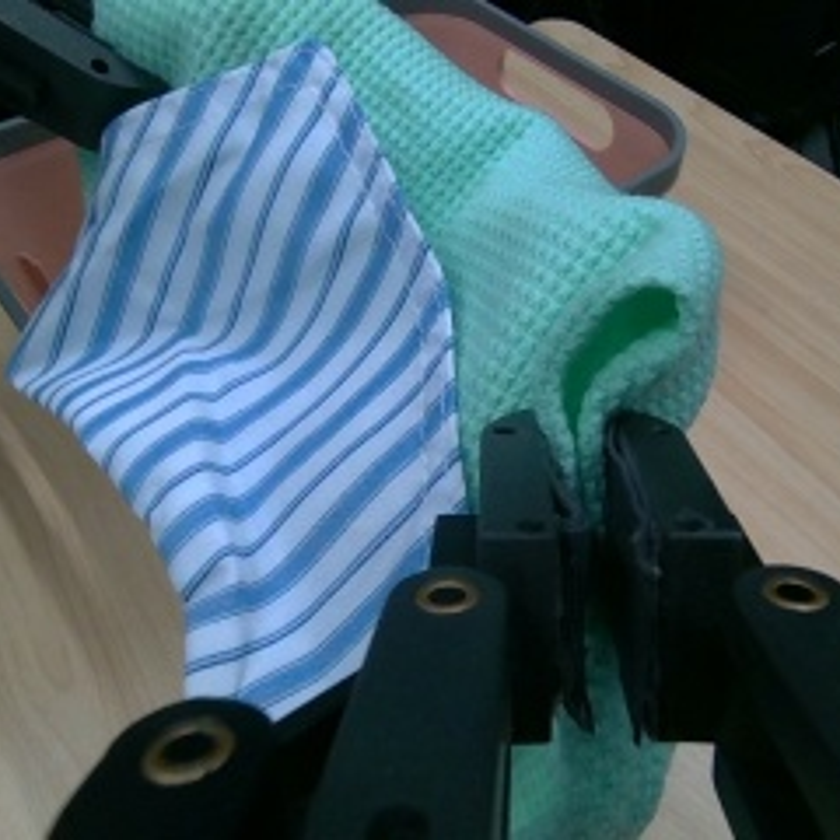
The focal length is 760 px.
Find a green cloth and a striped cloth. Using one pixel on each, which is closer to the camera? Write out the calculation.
Green cloth: pixel (579, 264), depth: about 9.7 cm
Striped cloth: pixel (232, 351), depth: about 14.5 cm
Depths: 9.7 < 14.5
Answer: green cloth
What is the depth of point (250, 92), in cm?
12.9
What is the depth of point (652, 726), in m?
0.075
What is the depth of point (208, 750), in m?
0.056
